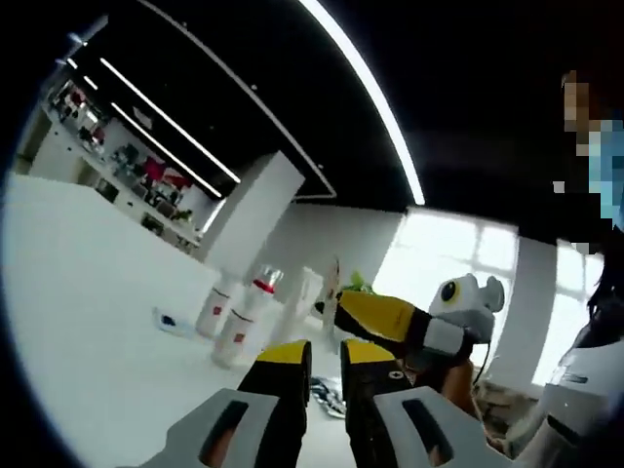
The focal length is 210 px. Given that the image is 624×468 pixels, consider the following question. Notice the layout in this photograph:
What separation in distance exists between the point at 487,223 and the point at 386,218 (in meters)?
1.534

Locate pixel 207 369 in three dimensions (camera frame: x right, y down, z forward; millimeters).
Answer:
(-146, 156, 198)

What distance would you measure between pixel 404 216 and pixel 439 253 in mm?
779

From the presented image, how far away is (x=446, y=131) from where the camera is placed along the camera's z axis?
1.694 metres

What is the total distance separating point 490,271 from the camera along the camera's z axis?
5.986 ft

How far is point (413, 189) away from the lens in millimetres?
2291

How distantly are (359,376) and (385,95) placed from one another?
1.986 metres

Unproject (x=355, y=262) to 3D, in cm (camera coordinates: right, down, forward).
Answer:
(46.8, 23.5, 287.5)

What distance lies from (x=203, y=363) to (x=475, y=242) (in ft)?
9.308

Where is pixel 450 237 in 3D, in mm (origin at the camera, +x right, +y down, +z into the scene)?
(1689, -113, 2335)

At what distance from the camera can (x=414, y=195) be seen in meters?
2.367

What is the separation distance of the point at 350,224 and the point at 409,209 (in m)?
0.960

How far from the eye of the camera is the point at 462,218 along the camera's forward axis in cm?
234.6

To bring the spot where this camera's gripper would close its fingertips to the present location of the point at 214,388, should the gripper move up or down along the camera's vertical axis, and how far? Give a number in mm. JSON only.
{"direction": "down", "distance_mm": 110}

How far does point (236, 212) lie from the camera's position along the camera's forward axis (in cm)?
272.4

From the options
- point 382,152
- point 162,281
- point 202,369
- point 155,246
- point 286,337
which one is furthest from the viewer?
point 382,152

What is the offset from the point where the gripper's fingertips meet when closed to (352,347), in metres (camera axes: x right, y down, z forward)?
(0.018, 0.000, -0.030)

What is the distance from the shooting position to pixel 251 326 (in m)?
0.255

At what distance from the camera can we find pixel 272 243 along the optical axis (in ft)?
13.068

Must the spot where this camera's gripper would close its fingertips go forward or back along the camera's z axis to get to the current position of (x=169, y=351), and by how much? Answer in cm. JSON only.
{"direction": "forward", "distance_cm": 5.0}

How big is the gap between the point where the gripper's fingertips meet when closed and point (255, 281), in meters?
0.280

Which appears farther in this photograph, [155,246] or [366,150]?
[366,150]

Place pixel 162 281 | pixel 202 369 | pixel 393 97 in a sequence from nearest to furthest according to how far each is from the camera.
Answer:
pixel 202 369, pixel 162 281, pixel 393 97

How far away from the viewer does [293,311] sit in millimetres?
310

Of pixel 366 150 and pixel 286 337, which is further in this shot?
pixel 366 150

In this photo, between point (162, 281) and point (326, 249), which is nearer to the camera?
point (162, 281)

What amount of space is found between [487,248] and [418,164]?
139.3 centimetres
